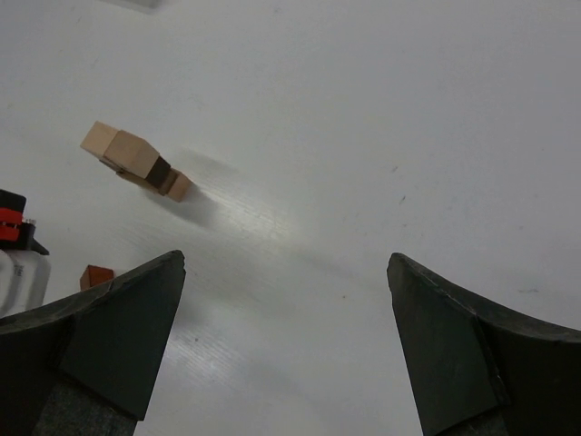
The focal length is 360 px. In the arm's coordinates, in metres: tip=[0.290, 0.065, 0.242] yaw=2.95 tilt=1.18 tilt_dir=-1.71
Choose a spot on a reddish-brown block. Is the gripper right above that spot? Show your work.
Reddish-brown block: at (93, 276)
Where the gripper would land: (325, 298)
Offset right in the picture ≈ -0.242 m
Offset up in the picture ≈ 0.022 m
Picture right, in the arm's axes = (cos(yaw), sin(yaw)) = (cos(2.95), sin(2.95)) = (-0.982, 0.190)
Picture up, in the arm's axes = (-sin(yaw), cos(yaw)) = (-0.190, -0.982)
Move = offset right × picture right + offset up × picture up = -0.242 × (-0.982, 0.190) + 0.022 × (-0.190, -0.982) = (0.233, -0.068) m
Target = tip + move = (0.290, 0.065) + (0.233, -0.068) = (0.523, -0.003) m
Distance to move = √(0.233² + (-0.068)²) = 0.243 m
Lined up (within 0.02 m)? 0.243 ≥ 0.02, so no
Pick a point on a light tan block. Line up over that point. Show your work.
Light tan block: at (182, 183)
Where the gripper would land: (325, 298)
Offset right in the picture ≈ -0.160 m
Offset up in the picture ≈ 0.130 m
Picture right, in the arm's axes = (cos(yaw), sin(yaw)) = (cos(2.95), sin(2.95)) = (-0.982, 0.190)
Picture up, in the arm's axes = (-sin(yaw), cos(yaw)) = (-0.190, -0.982)
Move = offset right × picture right + offset up × picture up = -0.160 × (-0.982, 0.190) + 0.130 × (-0.190, -0.982) = (0.132, -0.158) m
Target = tip + move = (0.290, 0.065) + (0.132, -0.158) = (0.422, -0.093) m
Distance to move = √(0.132² + (-0.158)²) = 0.206 m
Lined up already (within 0.02 m)? 0.206 ≥ 0.02, so no
